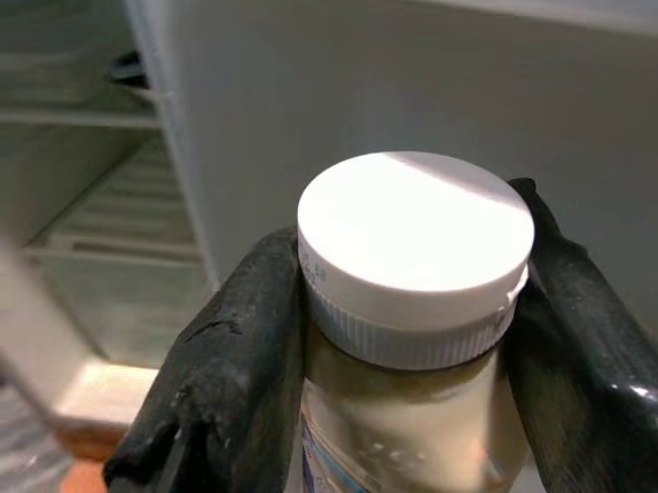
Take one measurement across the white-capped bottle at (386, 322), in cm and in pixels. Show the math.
True span: about 2.9 cm
Edges: (315, 322), (509, 322)
Apparent span = 509 - 315 = 194 px
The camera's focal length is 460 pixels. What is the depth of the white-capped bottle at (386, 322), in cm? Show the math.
Depth = focal length * true span / apparent span = 460 * 2.9 / 194 = 6.9 cm
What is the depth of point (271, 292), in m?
0.066
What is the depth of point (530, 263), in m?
0.070
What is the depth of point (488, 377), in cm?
7.3
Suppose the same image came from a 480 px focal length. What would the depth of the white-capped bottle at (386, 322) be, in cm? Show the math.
Depth = focal length * true span / apparent span = 480 * 2.9 / 194 = 7.2 cm
